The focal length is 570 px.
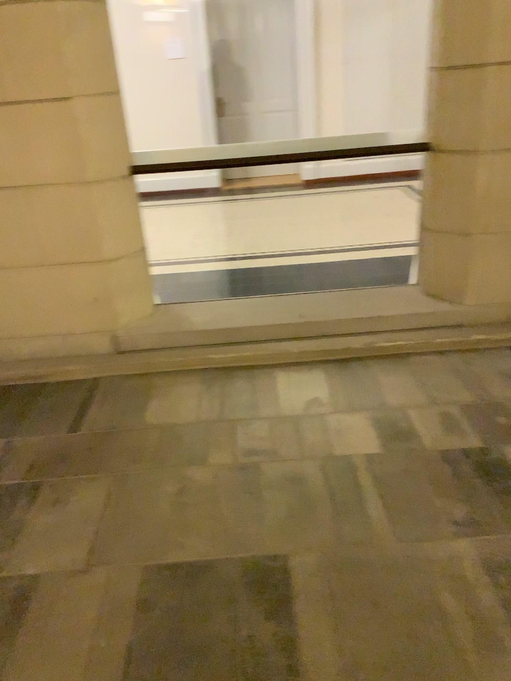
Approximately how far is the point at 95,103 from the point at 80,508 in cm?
184

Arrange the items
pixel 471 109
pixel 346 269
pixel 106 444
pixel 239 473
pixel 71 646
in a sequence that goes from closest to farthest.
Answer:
pixel 71 646 < pixel 239 473 < pixel 106 444 < pixel 471 109 < pixel 346 269

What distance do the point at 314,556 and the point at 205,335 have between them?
1.56 meters

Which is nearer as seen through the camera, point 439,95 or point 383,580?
point 383,580

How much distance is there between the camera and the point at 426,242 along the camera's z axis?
3.15m

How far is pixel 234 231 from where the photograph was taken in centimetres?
487

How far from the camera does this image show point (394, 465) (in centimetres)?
211

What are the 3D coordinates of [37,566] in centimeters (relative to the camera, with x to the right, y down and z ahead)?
(-68, 74, 179)

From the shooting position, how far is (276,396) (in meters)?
2.62

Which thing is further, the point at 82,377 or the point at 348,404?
the point at 82,377

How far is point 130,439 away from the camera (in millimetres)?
2389

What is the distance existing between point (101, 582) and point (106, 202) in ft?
6.04

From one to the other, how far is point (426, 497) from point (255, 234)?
10.6ft

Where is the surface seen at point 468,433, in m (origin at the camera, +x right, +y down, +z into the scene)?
(0.85, 0.40, 2.25)

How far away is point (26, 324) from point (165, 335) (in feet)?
2.51

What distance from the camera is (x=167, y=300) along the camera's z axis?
3697 millimetres

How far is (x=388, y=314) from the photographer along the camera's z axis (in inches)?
121

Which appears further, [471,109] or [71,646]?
[471,109]

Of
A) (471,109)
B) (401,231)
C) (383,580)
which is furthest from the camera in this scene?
(401,231)

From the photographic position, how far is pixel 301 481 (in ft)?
6.77

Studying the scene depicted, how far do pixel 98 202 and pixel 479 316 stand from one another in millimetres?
2047

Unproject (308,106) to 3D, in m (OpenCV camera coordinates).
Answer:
(0.28, -1.18, 2.94)

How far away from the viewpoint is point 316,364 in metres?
2.87
